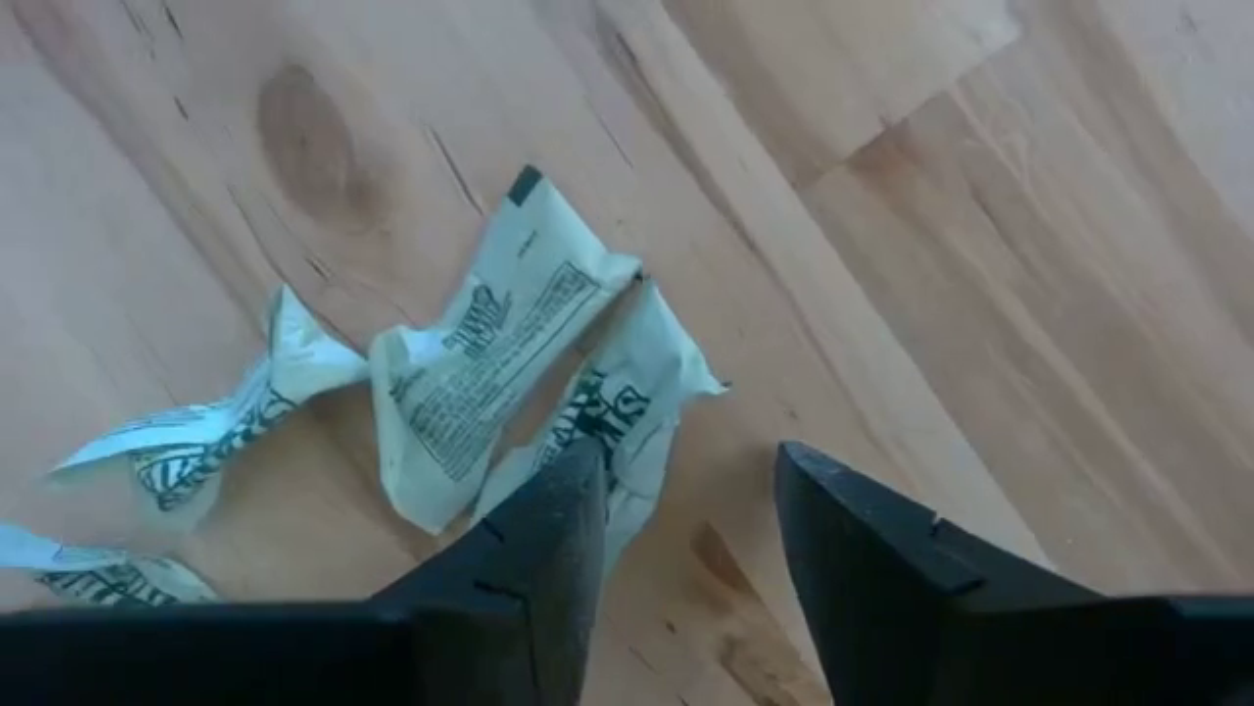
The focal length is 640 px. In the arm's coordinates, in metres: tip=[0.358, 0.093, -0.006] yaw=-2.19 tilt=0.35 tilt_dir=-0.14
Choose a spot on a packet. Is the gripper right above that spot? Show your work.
Packet: at (631, 393)
Going straight down, the gripper lands at: (702, 457)
Gap right in the picture ≈ -0.012 m
Gap up in the picture ≈ 0.012 m
Picture right, in the arm's axes = (cos(yaw), sin(yaw)) = (cos(-2.19), sin(-2.19)) = (-0.580, -0.814)
Picture up, in the arm's axes = (-sin(yaw), cos(yaw)) = (0.814, -0.580)
Move = gap right × picture right + gap up × picture up = -0.012 × (-0.580, -0.814) + 0.012 × (0.814, -0.580) = (0.017, 0.003) m
New position = tip + move = (0.358, 0.093) + (0.017, 0.003) = (0.375, 0.096) m
Distance to move = √(0.017² + 0.003²) = 0.017 m
Lined up (within 0.02 m)? 0.017 < 0.02, so yes
